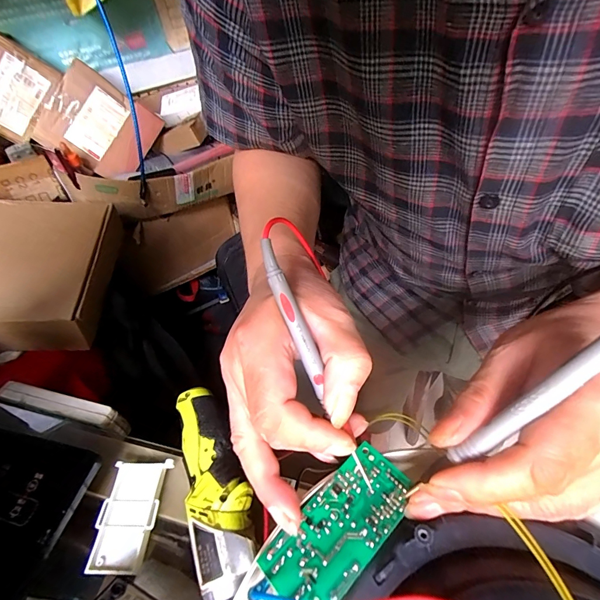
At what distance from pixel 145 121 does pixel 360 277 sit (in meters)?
0.565

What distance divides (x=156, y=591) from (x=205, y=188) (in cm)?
71.8

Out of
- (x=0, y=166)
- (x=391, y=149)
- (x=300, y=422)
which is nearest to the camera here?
(x=300, y=422)

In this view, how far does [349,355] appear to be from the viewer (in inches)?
7.29

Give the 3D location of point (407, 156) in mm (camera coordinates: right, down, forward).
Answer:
(81, -109, 264)

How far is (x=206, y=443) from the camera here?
1.068 ft

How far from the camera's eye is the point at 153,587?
426 millimetres

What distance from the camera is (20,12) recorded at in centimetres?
67.6

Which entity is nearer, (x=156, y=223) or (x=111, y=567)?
(x=111, y=567)

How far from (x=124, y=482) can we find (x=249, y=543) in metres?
0.155

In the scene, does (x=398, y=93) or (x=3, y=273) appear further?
(x=3, y=273)

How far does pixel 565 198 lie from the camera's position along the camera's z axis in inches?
9.20

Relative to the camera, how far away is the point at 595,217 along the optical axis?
0.734 feet

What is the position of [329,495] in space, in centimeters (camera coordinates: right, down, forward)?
(1.6, 10.6, 19.0)

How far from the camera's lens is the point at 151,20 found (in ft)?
2.538

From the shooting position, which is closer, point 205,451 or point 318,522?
point 318,522

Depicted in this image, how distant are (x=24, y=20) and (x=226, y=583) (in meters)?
0.996

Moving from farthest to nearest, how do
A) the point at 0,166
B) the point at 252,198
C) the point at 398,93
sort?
the point at 0,166 → the point at 252,198 → the point at 398,93

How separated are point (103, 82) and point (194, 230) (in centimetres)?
35.5

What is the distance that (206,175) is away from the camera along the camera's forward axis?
2.548 ft

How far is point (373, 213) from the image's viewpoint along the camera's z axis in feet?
1.147

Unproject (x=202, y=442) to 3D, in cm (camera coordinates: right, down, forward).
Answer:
(-9.1, 13.3, 32.8)

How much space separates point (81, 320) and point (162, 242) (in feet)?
1.109
